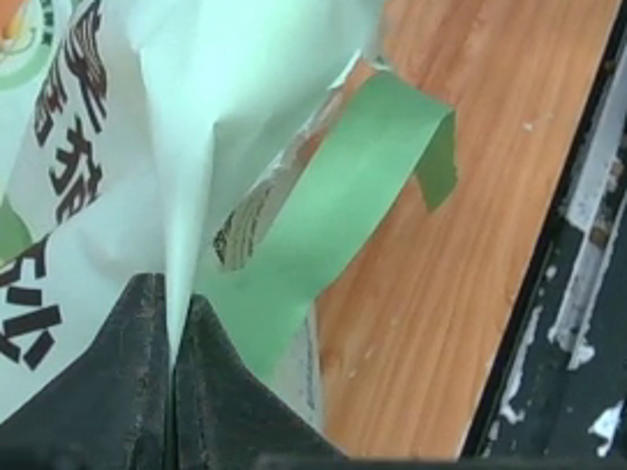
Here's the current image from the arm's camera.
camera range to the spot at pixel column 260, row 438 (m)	0.087
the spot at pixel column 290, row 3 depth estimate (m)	0.143
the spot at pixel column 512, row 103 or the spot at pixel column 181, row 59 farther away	spot at pixel column 512, row 103
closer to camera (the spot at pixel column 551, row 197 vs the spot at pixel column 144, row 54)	spot at pixel column 144, row 54
